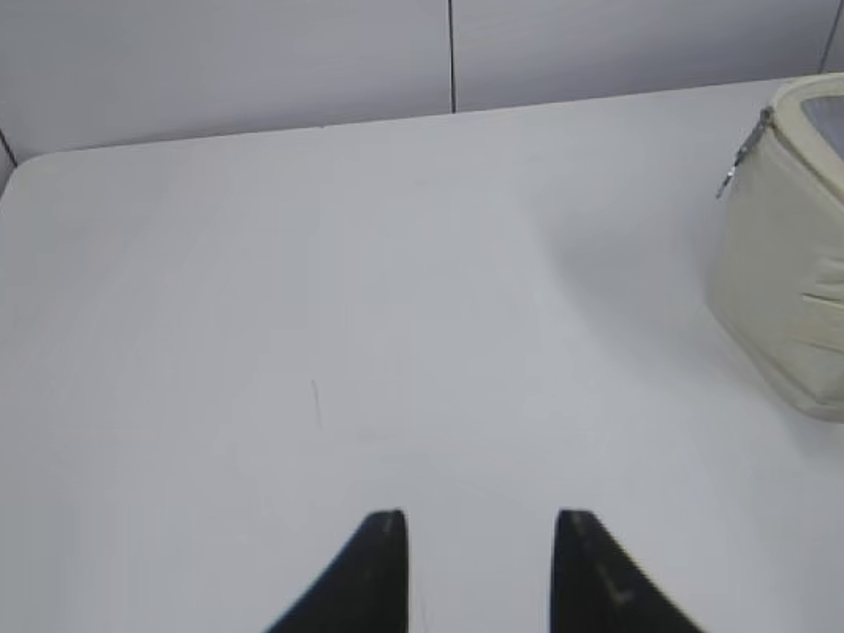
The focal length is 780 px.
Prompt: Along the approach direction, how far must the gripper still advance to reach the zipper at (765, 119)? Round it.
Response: Close to 13 in.

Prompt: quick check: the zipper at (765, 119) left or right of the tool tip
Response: Easy: right.

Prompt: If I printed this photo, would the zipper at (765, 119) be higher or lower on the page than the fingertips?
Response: The zipper at (765, 119) is higher in the photo.

